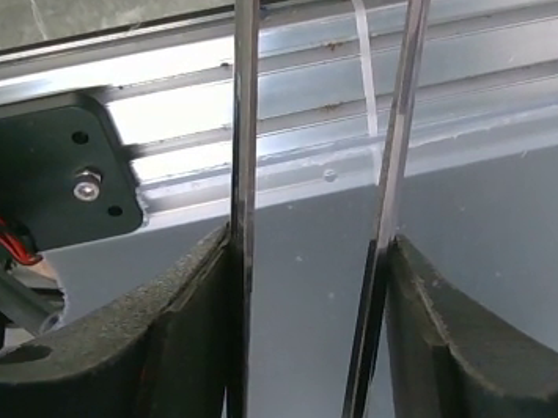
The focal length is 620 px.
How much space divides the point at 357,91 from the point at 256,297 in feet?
0.432

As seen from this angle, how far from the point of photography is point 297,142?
268mm

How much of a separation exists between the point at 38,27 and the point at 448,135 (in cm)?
17.4

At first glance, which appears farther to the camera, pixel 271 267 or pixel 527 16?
pixel 271 267

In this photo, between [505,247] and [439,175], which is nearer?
[439,175]

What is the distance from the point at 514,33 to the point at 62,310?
0.251m

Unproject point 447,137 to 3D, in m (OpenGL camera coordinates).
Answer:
(0.077, 0.033, -0.275)

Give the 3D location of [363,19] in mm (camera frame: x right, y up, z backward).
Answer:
(33, 73, -233)

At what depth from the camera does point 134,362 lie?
0.249ft

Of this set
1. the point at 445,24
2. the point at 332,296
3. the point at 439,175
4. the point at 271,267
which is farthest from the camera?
the point at 332,296

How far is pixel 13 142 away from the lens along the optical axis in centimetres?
24.7

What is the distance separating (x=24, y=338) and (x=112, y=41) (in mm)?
174

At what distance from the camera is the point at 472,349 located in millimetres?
78

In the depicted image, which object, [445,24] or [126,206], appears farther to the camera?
[126,206]

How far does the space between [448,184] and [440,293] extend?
0.204m

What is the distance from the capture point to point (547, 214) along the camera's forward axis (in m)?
0.319

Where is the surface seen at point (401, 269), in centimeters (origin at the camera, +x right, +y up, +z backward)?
(2.3, -1.1, -11.5)

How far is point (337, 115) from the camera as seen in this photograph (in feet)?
0.856

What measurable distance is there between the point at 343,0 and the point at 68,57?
10.5cm

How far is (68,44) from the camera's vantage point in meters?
0.230

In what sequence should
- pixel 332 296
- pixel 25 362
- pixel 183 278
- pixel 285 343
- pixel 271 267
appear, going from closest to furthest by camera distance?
1. pixel 25 362
2. pixel 183 278
3. pixel 271 267
4. pixel 332 296
5. pixel 285 343

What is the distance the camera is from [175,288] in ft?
0.347

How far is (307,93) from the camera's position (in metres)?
0.252
